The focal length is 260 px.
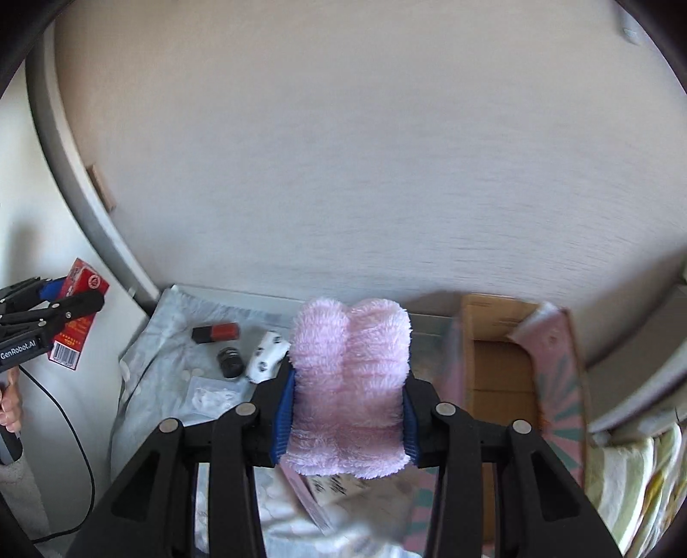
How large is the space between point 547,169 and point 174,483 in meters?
0.300

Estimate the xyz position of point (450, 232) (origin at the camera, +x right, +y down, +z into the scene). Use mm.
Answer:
(108, -56, 246)

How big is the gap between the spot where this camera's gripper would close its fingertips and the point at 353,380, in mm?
34

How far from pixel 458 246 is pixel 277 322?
263 mm

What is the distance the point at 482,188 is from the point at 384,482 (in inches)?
12.62

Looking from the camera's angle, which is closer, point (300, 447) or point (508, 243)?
point (300, 447)

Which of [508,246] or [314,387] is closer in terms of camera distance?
[314,387]

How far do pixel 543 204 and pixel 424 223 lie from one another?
12.7 centimetres

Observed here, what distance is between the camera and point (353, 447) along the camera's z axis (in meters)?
0.088

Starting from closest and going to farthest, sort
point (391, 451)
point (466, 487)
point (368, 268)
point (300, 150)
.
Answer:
point (466, 487) < point (391, 451) < point (300, 150) < point (368, 268)

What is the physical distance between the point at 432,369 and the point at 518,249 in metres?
0.191

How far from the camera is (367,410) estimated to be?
0.298 feet

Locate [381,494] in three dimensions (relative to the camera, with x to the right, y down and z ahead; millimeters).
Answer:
(44, 230, 225)

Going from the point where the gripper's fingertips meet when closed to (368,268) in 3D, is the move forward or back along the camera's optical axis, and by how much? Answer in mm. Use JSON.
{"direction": "forward", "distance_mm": 175}

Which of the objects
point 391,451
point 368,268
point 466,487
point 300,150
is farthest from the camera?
point 368,268

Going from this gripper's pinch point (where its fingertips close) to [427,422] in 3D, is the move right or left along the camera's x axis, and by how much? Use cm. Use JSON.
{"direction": "right", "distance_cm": 2.6}

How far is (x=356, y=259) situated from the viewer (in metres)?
0.298

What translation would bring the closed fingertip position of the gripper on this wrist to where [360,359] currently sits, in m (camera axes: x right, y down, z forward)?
(0.006, -0.010, -0.032)

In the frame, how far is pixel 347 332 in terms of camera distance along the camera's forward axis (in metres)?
0.103

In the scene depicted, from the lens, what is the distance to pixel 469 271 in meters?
0.275

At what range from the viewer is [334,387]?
9.6cm

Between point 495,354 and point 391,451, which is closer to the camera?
point 391,451

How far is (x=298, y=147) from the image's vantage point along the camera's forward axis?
8.04 inches

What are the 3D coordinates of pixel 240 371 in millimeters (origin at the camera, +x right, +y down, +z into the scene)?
(-136, 110, 320)

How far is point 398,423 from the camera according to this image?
8.8 centimetres

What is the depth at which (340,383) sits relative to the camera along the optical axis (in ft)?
0.316

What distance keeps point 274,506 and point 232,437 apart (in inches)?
10.33
